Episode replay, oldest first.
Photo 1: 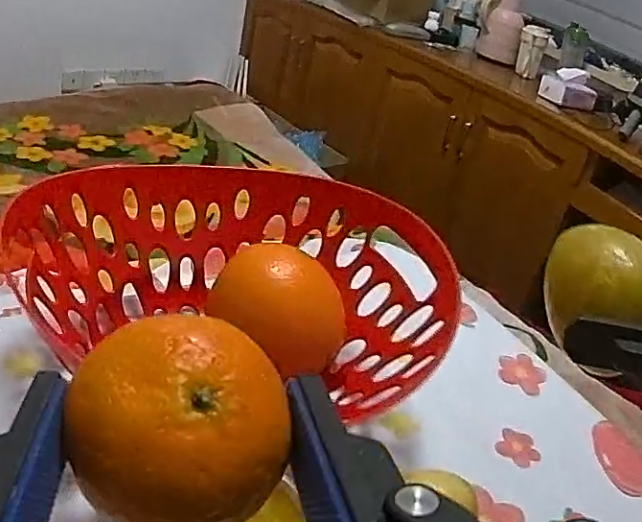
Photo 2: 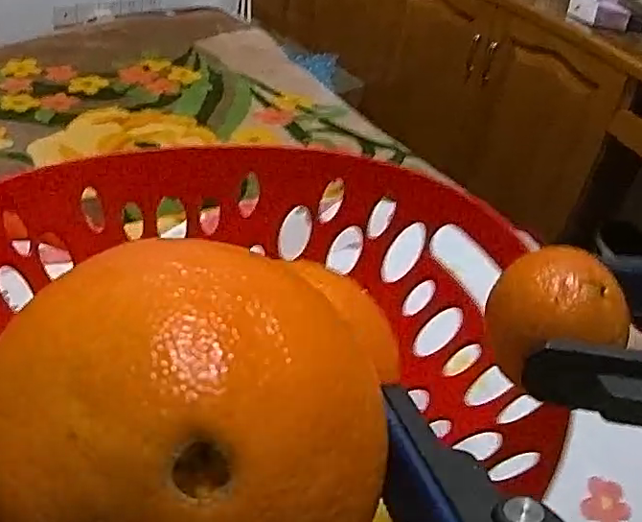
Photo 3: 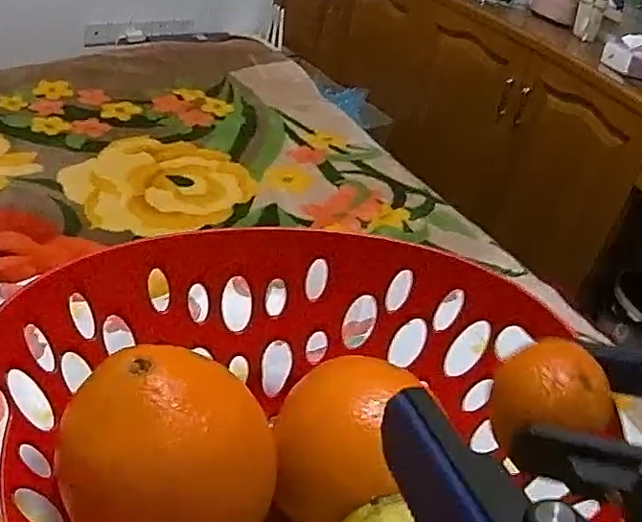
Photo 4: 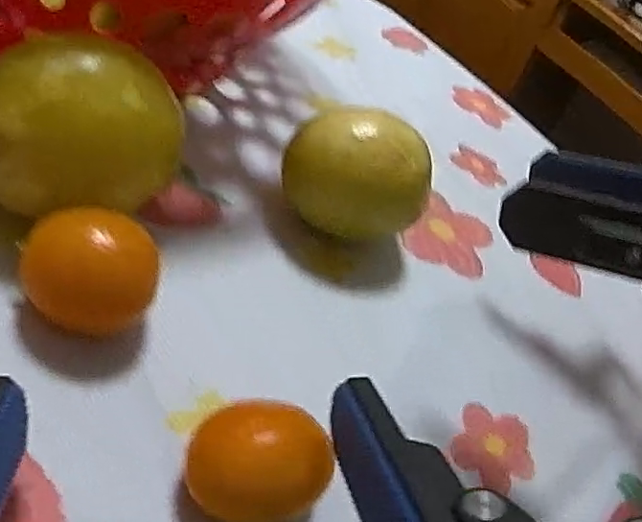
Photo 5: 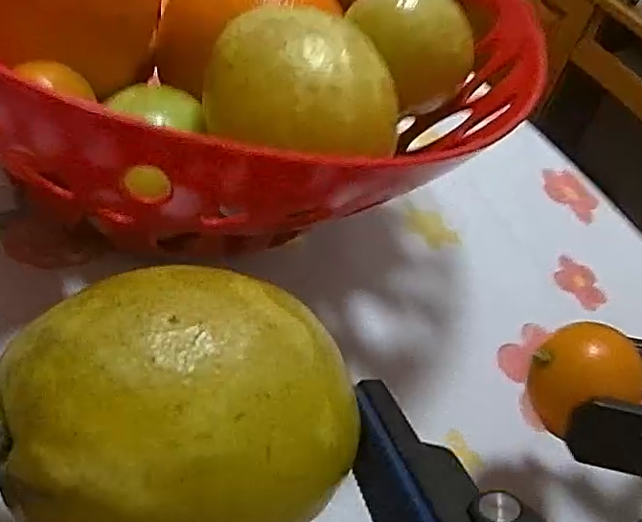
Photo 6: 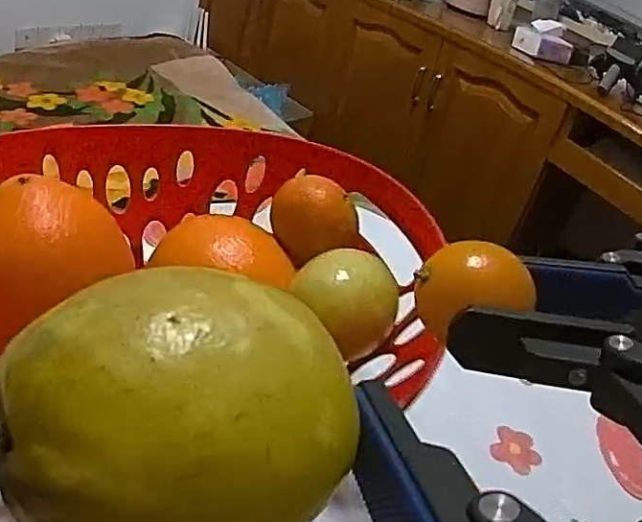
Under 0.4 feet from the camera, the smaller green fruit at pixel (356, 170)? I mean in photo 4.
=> No.
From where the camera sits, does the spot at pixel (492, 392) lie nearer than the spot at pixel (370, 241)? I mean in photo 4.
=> Yes.
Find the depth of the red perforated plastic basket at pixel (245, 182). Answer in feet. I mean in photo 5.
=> 0.4 feet.
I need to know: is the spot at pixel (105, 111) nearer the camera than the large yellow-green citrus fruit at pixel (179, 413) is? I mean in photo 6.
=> No.
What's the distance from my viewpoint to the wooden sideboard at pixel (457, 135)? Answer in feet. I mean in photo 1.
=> 5.3 feet.
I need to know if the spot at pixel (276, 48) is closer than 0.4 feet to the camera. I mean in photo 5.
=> No.
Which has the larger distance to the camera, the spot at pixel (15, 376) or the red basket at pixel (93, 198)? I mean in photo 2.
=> The red basket at pixel (93, 198).
